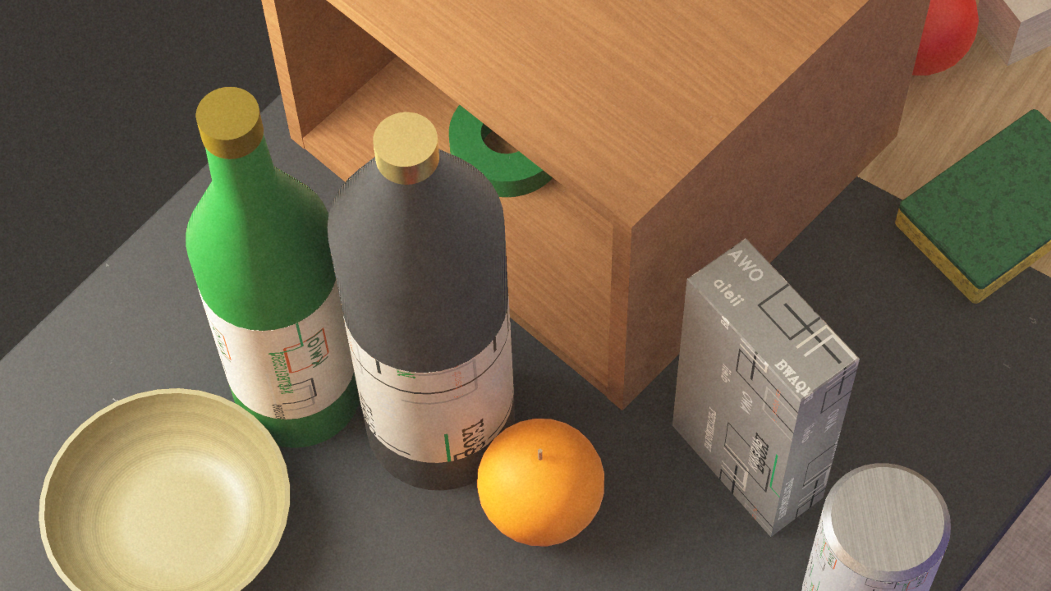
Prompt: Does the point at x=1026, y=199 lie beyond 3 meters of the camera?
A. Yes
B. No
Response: B

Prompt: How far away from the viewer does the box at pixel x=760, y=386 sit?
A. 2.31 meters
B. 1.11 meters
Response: B

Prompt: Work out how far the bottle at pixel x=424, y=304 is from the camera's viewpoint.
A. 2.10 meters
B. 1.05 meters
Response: B

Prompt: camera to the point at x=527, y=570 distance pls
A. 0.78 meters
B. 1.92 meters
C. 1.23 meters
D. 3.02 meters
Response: C

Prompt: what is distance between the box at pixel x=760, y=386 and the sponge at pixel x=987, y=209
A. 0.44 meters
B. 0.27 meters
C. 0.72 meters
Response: B

